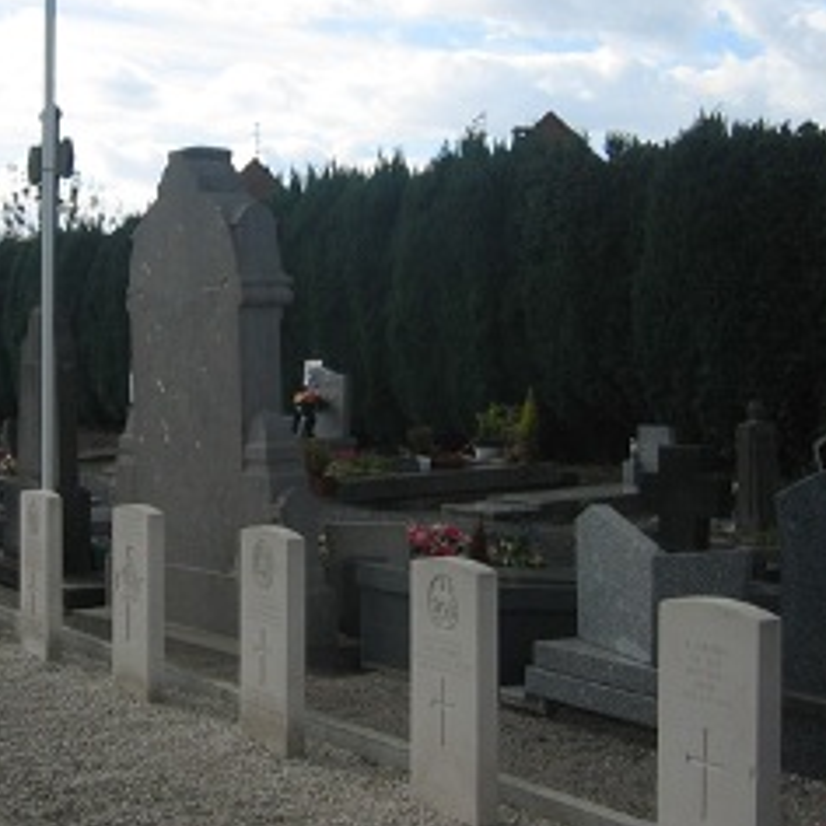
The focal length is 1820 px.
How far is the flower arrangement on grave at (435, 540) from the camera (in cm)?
1012.5
